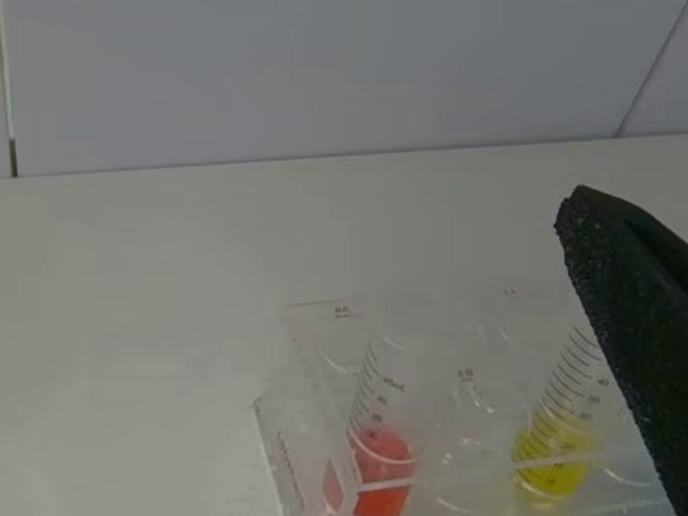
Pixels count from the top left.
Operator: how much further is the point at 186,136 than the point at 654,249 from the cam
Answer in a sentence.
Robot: The distance from the camera to the point at 186,136 exceeds that to the point at 654,249 by 14.2in.
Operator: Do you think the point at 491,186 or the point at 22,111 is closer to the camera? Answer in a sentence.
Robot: The nearer to the camera, of the point at 491,186 and the point at 22,111, is the point at 22,111.
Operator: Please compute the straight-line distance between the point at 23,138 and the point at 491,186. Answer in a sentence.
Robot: Taking depth into account, the point at 23,138 and the point at 491,186 are 11.1in apart.
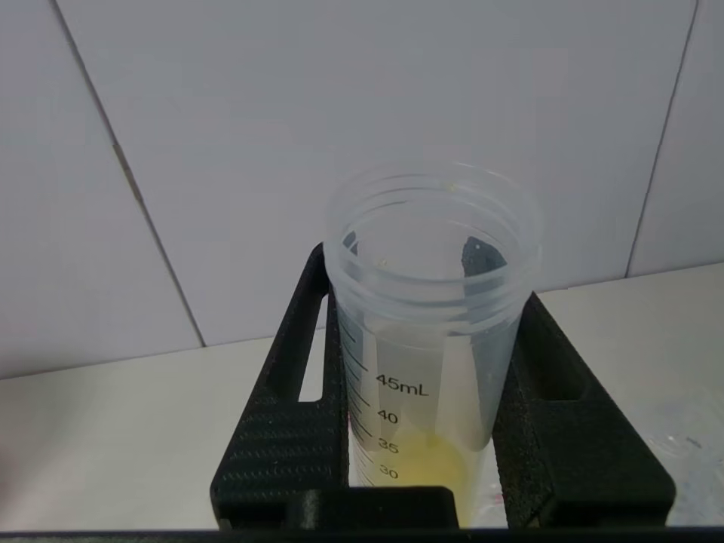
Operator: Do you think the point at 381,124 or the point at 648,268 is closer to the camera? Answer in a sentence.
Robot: The nearer to the camera, of the point at 381,124 and the point at 648,268, is the point at 381,124.
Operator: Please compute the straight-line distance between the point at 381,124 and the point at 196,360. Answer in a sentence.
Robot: Taking depth into account, the point at 381,124 and the point at 196,360 are 10.3in apart.
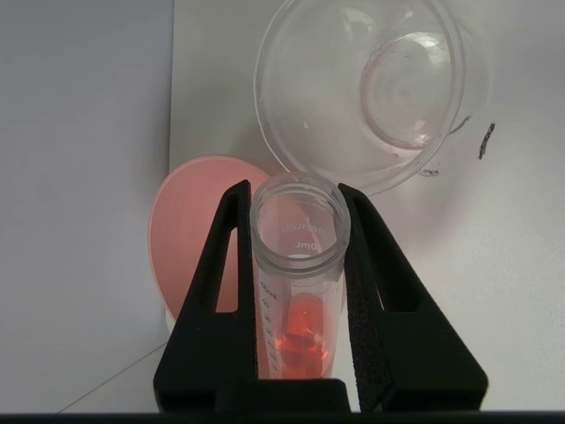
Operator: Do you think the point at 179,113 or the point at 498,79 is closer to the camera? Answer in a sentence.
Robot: The nearer to the camera, of the point at 179,113 and the point at 498,79, is the point at 498,79.
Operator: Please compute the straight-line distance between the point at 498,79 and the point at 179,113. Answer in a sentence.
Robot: Taking depth into account, the point at 498,79 and the point at 179,113 are 9.5in apart.
